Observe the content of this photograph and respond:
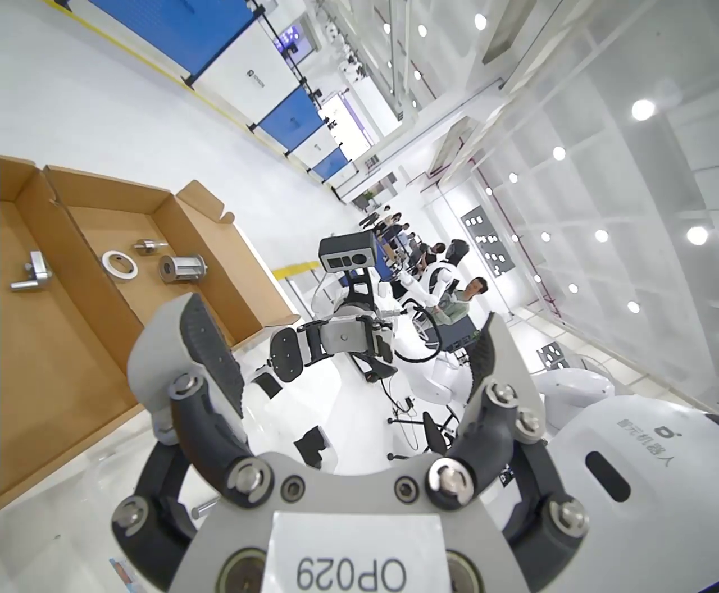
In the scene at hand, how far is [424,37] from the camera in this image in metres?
4.691

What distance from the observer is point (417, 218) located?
6730mm

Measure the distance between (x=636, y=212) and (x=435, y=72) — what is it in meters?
4.393

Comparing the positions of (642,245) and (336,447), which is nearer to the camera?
(336,447)

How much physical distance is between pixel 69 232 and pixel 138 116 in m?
2.278

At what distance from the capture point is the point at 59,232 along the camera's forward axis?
0.297 meters

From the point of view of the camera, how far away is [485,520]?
0.174 feet

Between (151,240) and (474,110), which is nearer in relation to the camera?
(151,240)

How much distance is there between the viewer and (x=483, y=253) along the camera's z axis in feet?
21.018

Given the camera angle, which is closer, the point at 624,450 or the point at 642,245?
the point at 624,450

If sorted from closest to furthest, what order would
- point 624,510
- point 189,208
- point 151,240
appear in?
point 624,510 → point 151,240 → point 189,208

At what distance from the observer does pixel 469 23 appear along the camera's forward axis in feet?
11.717

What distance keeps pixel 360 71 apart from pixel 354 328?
7370 mm

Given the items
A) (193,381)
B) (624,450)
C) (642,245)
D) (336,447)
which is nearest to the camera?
(193,381)

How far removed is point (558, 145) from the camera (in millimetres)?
3773

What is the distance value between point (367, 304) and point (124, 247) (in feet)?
1.306

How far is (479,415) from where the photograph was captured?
0.078 metres

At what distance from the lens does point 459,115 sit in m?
4.747

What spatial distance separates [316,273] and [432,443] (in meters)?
2.197

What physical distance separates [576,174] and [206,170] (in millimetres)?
4874

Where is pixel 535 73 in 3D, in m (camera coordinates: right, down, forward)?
(2.544, -3.152, 3.417)

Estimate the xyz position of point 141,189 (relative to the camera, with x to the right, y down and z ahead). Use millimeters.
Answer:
(-352, -193, 438)

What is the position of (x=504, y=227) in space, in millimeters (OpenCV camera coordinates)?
(3641, -1782, 6244)
